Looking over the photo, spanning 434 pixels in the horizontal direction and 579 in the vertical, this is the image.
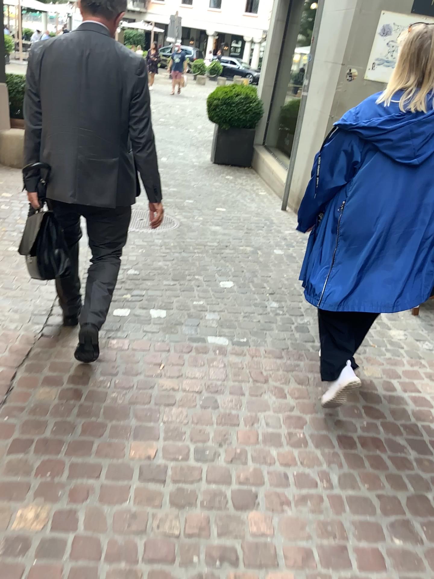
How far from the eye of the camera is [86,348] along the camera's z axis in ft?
7.04

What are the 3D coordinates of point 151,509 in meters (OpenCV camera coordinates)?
(-0.21, 0.73, 1.57)

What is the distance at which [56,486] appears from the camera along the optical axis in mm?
1610

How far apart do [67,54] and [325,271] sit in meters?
1.32

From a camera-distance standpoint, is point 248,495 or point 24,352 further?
point 24,352

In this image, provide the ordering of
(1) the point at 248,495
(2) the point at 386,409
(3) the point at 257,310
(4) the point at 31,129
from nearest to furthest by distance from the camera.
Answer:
1. (1) the point at 248,495
2. (4) the point at 31,129
3. (2) the point at 386,409
4. (3) the point at 257,310

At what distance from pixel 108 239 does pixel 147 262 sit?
4.39 ft

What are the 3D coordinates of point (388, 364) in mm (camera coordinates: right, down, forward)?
(948, 444, 2643)

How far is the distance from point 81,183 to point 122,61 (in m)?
0.52

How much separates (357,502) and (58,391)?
128 cm

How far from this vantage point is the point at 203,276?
342 cm

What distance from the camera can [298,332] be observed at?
2.82 metres

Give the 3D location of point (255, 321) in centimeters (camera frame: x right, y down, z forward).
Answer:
(24, 23, 289)

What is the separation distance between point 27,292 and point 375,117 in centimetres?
216

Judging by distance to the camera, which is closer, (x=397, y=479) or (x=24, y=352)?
(x=397, y=479)

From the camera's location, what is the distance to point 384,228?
1817 mm

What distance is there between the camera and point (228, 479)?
1723mm

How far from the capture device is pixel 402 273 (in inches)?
72.8

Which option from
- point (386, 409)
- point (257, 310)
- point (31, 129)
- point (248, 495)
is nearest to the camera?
point (248, 495)

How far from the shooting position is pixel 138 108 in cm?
206

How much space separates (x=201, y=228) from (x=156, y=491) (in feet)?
9.95

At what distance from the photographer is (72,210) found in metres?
2.06

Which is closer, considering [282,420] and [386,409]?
[282,420]
